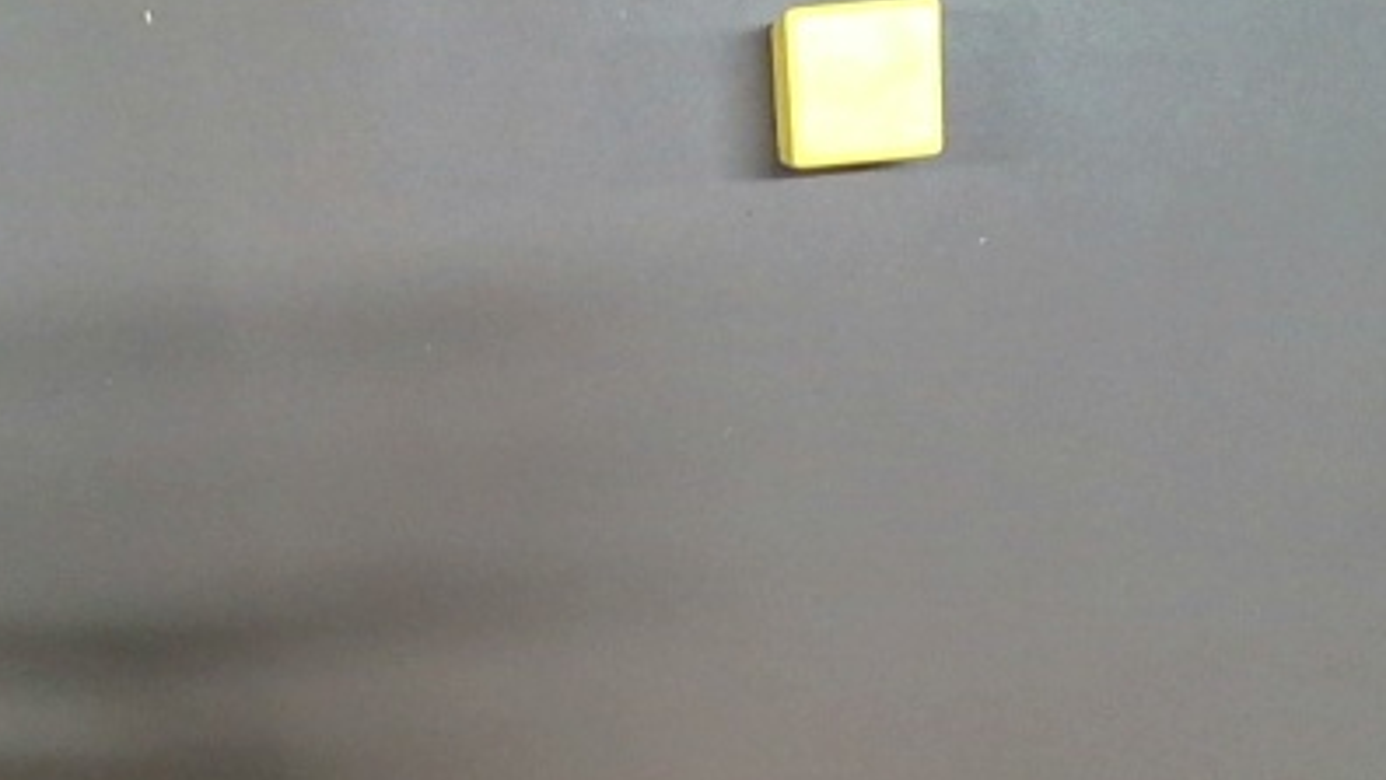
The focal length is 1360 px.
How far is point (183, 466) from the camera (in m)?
0.53
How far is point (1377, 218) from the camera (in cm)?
49.4
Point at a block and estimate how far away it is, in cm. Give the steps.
Pixel: (862, 82)
Endpoints: (773, 90), (944, 76)
Size in pixels = √((944 − 773)² + (90 − 76)²) = 172 px
True size ≈ 5.7 cm
Depth = focal length × true size ÷ size in pixels = 1360 × 5.7 ÷ 172 = 45.1 cm
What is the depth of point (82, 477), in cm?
53.3
